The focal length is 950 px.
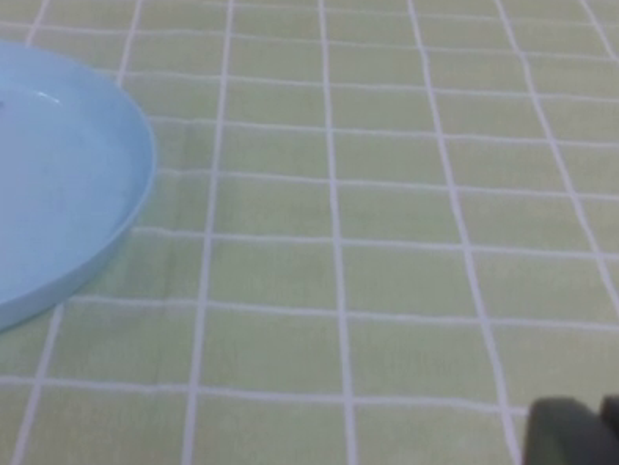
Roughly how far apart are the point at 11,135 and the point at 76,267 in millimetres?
112

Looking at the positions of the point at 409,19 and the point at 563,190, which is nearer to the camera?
the point at 563,190

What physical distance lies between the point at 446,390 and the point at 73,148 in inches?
7.58

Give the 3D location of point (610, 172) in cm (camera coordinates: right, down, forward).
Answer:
(12.9, -2.6, 42.8)

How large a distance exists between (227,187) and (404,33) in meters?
0.173

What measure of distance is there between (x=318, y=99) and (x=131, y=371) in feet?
0.642

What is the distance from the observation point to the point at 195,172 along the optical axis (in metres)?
0.404

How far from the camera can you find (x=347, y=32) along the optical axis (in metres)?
0.519

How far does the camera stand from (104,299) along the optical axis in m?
0.336

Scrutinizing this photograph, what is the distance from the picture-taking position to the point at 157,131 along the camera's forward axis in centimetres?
42.8

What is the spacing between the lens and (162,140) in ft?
1.382

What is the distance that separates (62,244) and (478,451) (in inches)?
6.65

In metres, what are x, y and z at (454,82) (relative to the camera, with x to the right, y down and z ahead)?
(0.071, -0.073, 0.482)

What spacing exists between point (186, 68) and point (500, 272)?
19.7cm

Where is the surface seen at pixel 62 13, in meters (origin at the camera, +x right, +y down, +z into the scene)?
(-0.132, -0.117, 0.513)

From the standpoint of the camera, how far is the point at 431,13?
543 millimetres

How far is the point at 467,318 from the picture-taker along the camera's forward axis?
345 millimetres

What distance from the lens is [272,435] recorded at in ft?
0.962

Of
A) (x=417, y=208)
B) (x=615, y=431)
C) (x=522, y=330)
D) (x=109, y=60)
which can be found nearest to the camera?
(x=615, y=431)

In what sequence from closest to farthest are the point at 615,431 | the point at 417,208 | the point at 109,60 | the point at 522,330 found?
the point at 615,431 < the point at 522,330 < the point at 417,208 < the point at 109,60

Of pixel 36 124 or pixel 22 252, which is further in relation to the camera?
pixel 36 124

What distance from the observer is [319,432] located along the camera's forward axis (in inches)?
11.63

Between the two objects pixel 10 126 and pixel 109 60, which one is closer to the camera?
pixel 10 126
